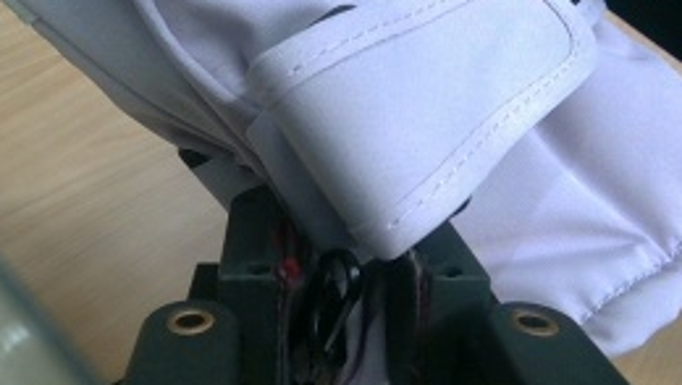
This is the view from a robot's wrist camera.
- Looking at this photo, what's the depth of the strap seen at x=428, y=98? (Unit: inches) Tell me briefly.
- Along the camera's viewing axis, the strap seen at x=428, y=98 is 3.6 inches out.
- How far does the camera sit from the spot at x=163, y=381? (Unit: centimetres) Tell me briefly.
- The spot at x=163, y=381 sits 6.0 centimetres from the camera.
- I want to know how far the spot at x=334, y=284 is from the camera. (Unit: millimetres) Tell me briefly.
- In camera coordinates, the spot at x=334, y=284 has a depth of 92 millimetres.
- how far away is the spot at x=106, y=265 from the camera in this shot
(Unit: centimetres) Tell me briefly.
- The spot at x=106, y=265 is at a depth of 24.5 centimetres.
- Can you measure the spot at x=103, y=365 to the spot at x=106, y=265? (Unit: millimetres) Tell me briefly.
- Straight-line distance, the spot at x=103, y=365 to the spot at x=106, y=265: 45 millimetres.
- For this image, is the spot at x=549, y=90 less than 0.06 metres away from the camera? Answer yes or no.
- No
